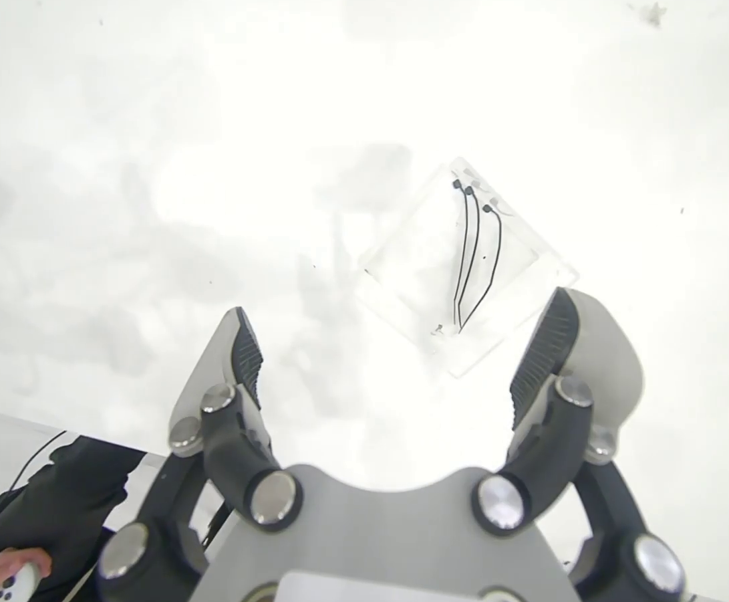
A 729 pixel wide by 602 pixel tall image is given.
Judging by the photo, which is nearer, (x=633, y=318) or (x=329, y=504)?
(x=329, y=504)

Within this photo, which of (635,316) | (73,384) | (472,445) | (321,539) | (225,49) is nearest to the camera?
(321,539)

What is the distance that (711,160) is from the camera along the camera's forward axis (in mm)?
148

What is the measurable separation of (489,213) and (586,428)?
147 millimetres

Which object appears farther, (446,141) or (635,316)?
(635,316)

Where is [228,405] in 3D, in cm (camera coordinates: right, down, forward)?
(-3.6, 2.8, 8.5)

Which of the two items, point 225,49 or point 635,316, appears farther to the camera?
point 635,316

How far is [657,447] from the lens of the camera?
9.02 inches

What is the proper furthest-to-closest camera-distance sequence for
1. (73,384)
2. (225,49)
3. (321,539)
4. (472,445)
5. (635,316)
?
1. (73,384)
2. (472,445)
3. (635,316)
4. (225,49)
5. (321,539)

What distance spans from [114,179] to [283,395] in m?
0.190

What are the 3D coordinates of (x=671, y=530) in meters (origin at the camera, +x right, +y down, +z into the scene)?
(0.289, 0.215, 0.263)

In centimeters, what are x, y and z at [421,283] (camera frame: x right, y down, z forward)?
(4.1, -1.2, 20.2)

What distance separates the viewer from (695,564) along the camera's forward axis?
0.908 ft

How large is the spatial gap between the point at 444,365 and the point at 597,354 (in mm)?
163

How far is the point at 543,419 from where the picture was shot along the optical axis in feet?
0.203

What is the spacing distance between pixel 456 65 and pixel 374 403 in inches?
9.29

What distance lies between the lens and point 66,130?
19.5 centimetres

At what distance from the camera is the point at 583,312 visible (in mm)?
74

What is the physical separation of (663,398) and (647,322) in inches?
2.79

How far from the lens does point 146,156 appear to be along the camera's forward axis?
195 millimetres

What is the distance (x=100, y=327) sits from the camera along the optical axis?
9.95 inches

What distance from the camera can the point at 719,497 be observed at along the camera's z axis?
0.241m

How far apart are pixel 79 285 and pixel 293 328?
0.160m
